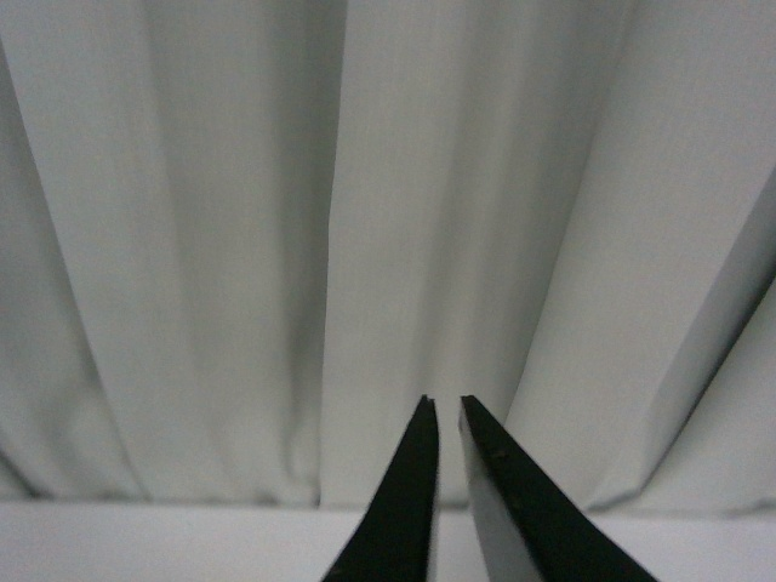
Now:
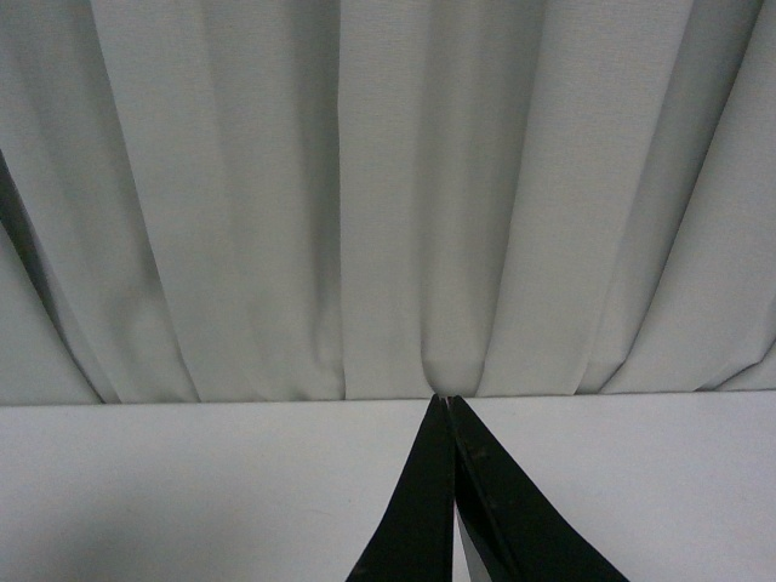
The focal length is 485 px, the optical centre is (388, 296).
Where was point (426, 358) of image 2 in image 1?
hidden
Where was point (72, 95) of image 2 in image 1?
out of view
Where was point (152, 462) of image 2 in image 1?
out of view
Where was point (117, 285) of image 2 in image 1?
[55, 386]
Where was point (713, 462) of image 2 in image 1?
out of view
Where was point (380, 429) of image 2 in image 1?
hidden
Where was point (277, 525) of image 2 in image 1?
out of view
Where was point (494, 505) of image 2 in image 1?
on the gripper
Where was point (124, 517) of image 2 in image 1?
out of view
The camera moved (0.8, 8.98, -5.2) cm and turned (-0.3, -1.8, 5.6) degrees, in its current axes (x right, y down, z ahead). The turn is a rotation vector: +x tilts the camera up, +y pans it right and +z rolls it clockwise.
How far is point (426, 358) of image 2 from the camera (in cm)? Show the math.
Match in image 1: hidden, so can't triangulate
Depth by eye ≈ 43.7 cm
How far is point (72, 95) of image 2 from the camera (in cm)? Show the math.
Match in image 1: out of view, so can't triangulate
Depth by eye ≈ 30.8 cm
